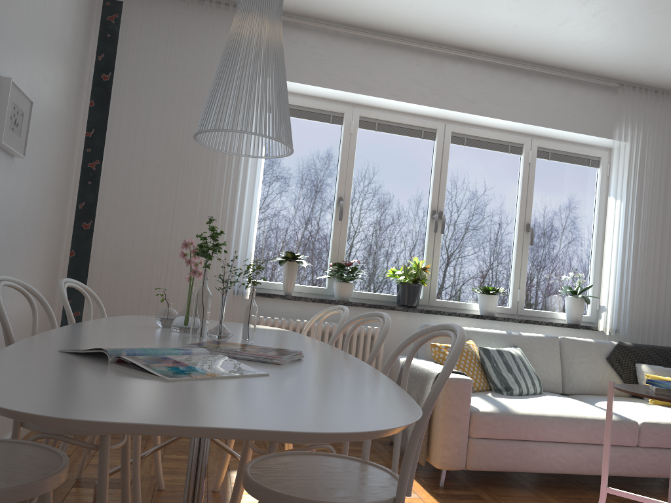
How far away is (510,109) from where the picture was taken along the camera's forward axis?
14.7ft

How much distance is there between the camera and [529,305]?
475cm

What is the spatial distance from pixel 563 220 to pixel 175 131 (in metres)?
3.16

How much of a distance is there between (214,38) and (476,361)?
277cm

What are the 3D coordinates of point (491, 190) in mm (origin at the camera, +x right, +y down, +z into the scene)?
(1268, -574, 4713)

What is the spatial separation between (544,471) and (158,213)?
283 cm

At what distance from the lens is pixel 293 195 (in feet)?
14.3

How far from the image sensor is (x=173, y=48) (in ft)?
12.7

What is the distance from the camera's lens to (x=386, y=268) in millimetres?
4499

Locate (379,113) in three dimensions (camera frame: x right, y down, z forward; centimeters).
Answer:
(34, -114, 449)

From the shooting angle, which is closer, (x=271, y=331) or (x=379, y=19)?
(x=271, y=331)

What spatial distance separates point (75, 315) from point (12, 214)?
122cm

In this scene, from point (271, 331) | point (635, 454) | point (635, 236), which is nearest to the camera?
point (271, 331)

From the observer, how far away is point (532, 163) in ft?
15.6

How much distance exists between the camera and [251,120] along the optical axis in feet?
5.17

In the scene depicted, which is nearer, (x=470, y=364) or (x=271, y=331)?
(x=271, y=331)

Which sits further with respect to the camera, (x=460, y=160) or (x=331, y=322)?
(x=460, y=160)

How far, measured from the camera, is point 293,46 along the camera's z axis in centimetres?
415

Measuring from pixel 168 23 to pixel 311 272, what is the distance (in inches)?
77.9

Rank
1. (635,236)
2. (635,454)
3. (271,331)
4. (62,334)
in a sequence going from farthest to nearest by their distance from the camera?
(635,236) → (635,454) → (271,331) → (62,334)

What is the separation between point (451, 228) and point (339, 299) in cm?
113

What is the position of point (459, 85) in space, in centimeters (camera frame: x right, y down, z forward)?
(94, -134, 441)

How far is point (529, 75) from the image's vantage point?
454 centimetres
